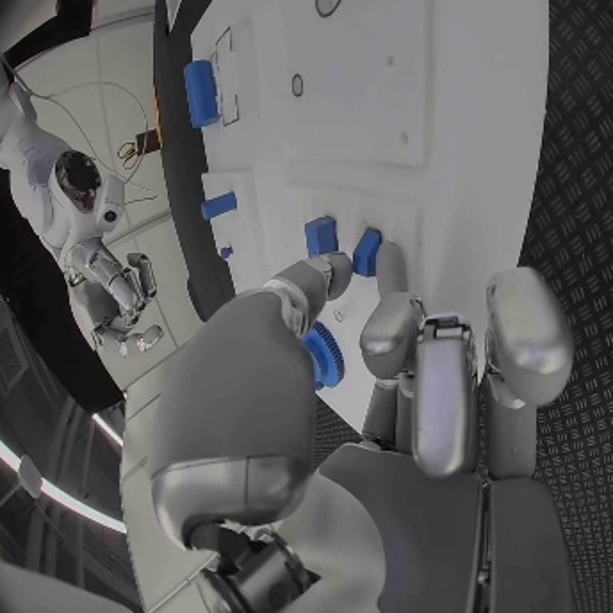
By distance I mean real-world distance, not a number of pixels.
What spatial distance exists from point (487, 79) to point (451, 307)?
90mm

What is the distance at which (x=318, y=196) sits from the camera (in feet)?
0.506

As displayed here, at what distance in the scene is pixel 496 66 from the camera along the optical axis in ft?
0.177

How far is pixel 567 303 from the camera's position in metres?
0.064

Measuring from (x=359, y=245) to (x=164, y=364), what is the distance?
2212 millimetres

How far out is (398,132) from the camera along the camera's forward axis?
0.309 feet

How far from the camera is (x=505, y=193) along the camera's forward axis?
0.071 m

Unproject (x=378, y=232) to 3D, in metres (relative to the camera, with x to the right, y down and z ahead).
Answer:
(0.039, -0.033, 0.124)

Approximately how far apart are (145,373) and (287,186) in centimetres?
212.7

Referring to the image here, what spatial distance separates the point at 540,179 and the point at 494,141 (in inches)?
0.97

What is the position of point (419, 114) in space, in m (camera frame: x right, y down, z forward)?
(0.046, -0.068, 0.083)

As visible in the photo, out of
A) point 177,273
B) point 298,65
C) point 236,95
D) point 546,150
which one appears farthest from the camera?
point 177,273

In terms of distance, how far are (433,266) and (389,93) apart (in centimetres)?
7.3

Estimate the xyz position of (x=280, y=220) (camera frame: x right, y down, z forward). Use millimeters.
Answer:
(-24, -61, 209)

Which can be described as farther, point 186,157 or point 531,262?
point 186,157

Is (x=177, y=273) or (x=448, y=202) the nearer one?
(x=448, y=202)

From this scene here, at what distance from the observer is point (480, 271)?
0.092 m

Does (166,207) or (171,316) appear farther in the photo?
(171,316)

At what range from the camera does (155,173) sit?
1.325 m

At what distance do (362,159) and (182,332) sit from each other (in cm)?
205.0

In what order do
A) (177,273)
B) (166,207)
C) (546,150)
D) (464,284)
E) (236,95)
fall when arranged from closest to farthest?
(546,150) < (464,284) < (236,95) < (166,207) < (177,273)

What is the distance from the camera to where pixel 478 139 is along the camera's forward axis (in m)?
0.072

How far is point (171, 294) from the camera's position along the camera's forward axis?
1.701 meters
